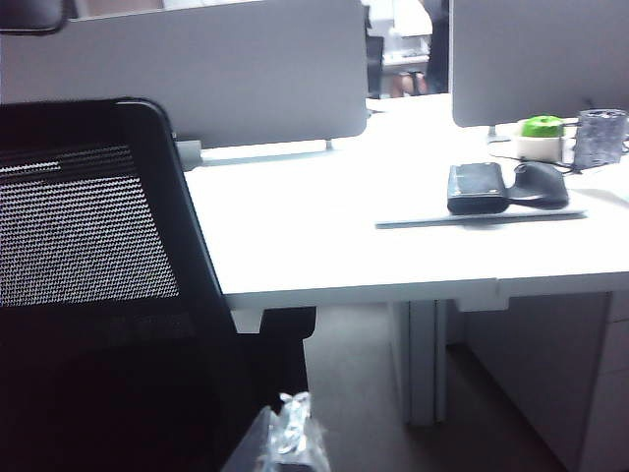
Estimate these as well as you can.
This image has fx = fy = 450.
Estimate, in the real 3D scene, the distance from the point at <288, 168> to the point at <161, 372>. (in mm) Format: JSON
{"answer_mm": 590}
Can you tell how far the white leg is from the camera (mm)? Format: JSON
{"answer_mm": 1202}
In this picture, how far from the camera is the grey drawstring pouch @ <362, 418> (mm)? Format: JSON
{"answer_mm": null}
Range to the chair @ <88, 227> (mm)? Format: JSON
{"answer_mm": 418}
